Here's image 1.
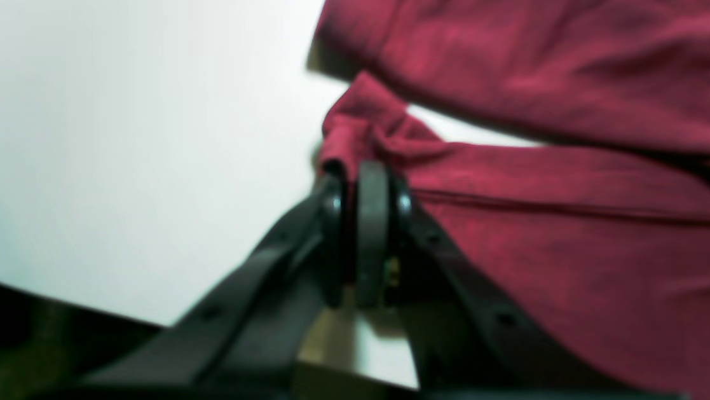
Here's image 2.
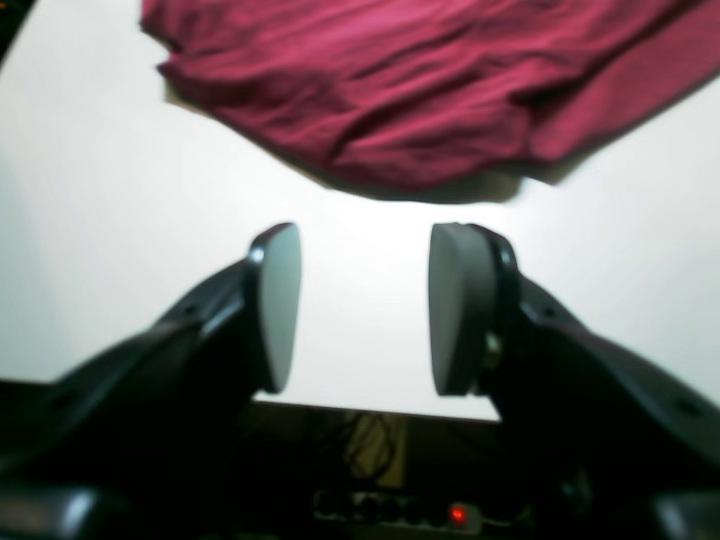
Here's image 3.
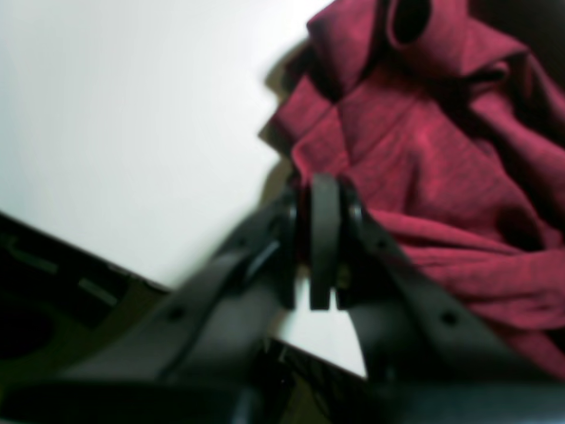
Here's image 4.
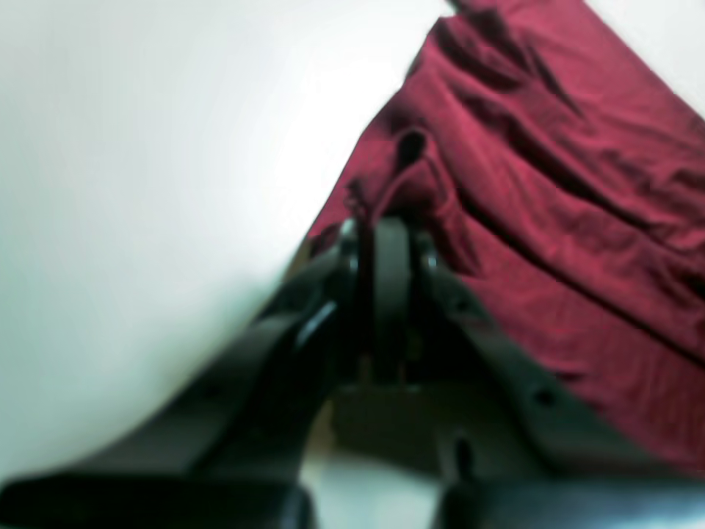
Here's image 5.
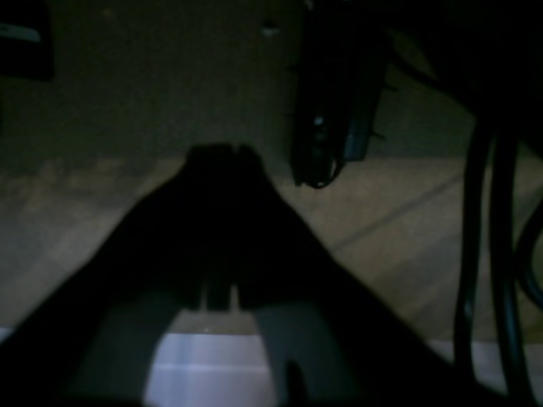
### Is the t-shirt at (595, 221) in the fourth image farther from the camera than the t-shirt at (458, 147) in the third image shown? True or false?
True

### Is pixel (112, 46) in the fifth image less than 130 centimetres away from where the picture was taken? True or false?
True

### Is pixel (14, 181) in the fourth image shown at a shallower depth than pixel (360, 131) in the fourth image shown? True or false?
True

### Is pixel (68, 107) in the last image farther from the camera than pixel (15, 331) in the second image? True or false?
True

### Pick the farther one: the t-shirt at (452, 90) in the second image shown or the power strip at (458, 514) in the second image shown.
The power strip

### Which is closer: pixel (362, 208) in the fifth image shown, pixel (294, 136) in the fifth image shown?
Pixel (294, 136) in the fifth image shown

